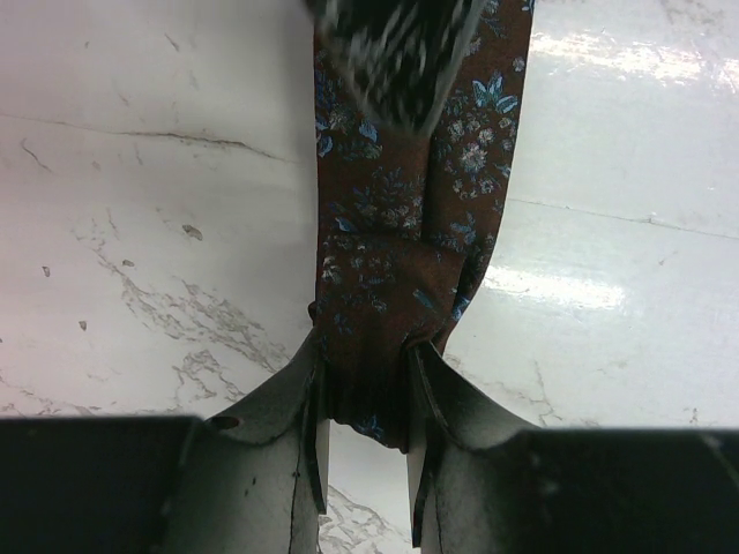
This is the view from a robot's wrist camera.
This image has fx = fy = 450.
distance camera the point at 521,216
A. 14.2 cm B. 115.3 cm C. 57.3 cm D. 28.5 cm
A.
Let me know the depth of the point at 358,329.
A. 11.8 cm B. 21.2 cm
A.
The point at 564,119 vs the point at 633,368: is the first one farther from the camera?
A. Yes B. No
B.
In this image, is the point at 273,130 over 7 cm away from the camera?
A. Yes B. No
A.
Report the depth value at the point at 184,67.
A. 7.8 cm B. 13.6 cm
B.
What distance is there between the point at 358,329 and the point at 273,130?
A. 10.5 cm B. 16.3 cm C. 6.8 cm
C.
